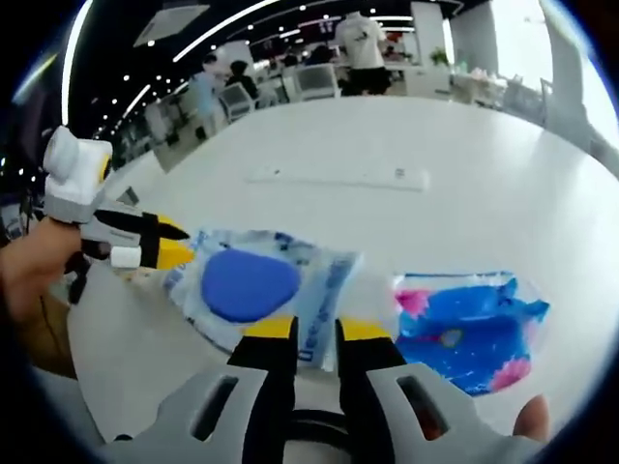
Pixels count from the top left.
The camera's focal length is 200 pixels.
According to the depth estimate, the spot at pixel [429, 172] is 10.0 inches from the camera.
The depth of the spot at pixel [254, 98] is 86.2 inches.
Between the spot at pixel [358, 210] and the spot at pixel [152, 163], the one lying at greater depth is the spot at pixel [152, 163].
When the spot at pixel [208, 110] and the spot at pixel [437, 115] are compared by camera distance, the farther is the spot at pixel [208, 110].
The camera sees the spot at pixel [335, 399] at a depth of 4.2 inches.
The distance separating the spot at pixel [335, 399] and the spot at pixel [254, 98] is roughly 112.6 inches.
